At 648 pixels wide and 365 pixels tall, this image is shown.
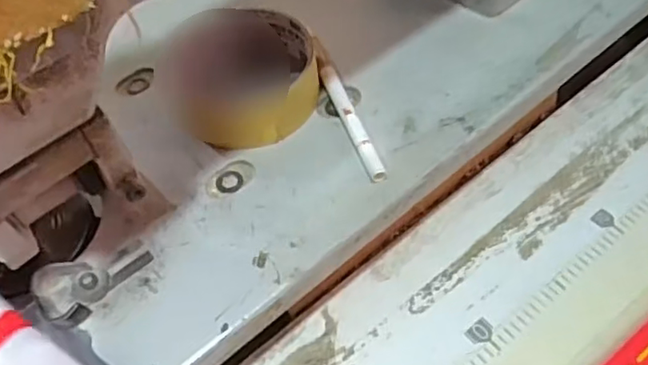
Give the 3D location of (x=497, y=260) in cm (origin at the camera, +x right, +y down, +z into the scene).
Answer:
(9.6, 4.3, 33.8)

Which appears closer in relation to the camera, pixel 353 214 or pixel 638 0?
pixel 353 214

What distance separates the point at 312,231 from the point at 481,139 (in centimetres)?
10.6

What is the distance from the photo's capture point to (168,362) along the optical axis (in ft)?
0.88

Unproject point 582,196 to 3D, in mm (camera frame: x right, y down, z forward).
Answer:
(151, 8, 357)

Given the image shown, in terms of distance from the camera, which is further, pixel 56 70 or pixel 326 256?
pixel 326 256

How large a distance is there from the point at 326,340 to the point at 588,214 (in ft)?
0.55

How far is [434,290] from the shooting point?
330mm

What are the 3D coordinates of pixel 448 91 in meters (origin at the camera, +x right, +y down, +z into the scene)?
(0.069, -0.050, 0.338)

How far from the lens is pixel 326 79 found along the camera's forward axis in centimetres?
34.4

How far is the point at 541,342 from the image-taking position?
306 millimetres

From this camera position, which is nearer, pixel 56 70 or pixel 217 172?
pixel 56 70

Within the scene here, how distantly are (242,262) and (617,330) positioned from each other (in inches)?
7.45

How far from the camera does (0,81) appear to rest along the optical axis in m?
0.18

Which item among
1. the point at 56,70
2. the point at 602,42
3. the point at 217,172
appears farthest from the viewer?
the point at 602,42

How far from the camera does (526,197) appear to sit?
358 millimetres

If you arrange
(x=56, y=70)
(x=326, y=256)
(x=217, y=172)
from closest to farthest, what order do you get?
(x=56, y=70) < (x=326, y=256) < (x=217, y=172)

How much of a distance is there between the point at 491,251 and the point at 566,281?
0.04 meters

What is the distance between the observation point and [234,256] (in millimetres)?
292

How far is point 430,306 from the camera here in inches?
12.78

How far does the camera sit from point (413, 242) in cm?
34.9

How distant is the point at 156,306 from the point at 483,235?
0.600 ft

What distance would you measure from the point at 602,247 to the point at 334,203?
153 mm
